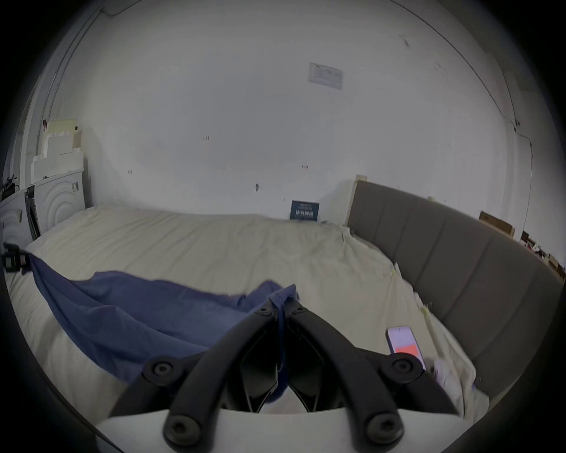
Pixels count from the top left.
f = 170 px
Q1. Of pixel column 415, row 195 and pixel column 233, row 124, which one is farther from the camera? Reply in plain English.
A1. Pixel column 233, row 124.

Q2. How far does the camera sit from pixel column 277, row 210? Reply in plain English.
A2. The camera is 103.2 centimetres from pixel column 277, row 210.

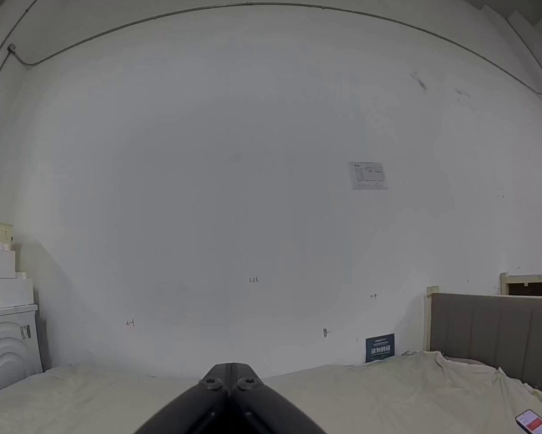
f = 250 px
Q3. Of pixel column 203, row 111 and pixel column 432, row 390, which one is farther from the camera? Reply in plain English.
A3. Pixel column 203, row 111.

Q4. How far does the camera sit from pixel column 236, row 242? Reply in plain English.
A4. The camera is 117.6 centimetres from pixel column 236, row 242.

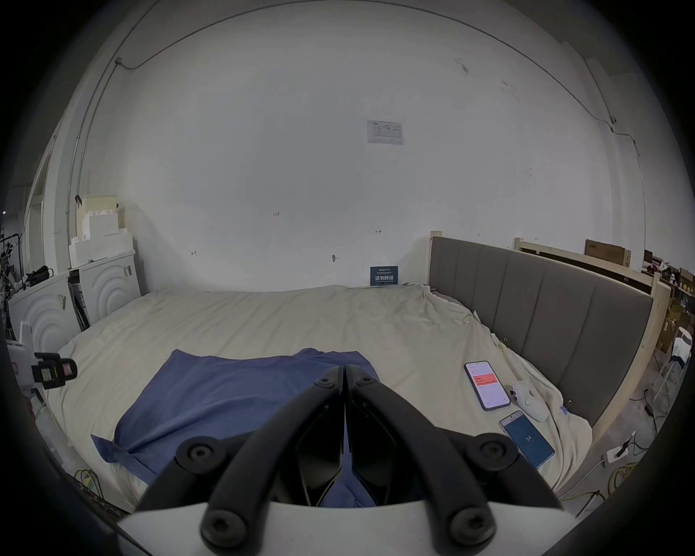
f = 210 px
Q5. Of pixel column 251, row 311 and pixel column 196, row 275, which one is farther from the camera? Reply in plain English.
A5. Pixel column 196, row 275.

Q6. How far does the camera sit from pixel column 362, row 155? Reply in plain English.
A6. The camera is 107.4 centimetres from pixel column 362, row 155.

